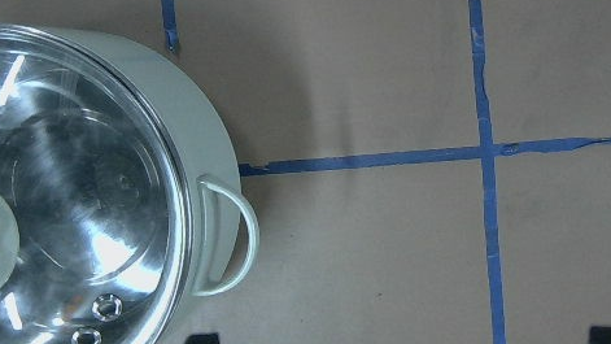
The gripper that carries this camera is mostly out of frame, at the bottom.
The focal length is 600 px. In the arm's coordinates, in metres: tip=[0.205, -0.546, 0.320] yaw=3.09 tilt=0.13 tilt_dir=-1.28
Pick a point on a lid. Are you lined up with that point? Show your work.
Lid: pixel (53, 166)
Going straight down, the gripper lands at: (389, 200)
Error right in the image ≈ -0.254 m
Error up in the image ≈ 0.035 m
Image right, in the arm's axes = (cos(yaw), sin(yaw)) = (cos(3.09), sin(3.09)) = (-0.999, 0.052)
Image up, in the arm's axes = (-sin(yaw), cos(yaw)) = (-0.052, -0.999)
Move = error right × image right + error up × image up = -0.254 × (-0.999, 0.052) + 0.035 × (-0.052, -0.999) = (0.252, -0.048) m
Target = tip + move = (0.205, -0.546) + (0.252, -0.048) = (0.457, -0.594) m
Length of the move = √(0.252² + (-0.048)²) = 0.257 m
Lined up (within 0.02 m)? 0.257 ≥ 0.02, so no
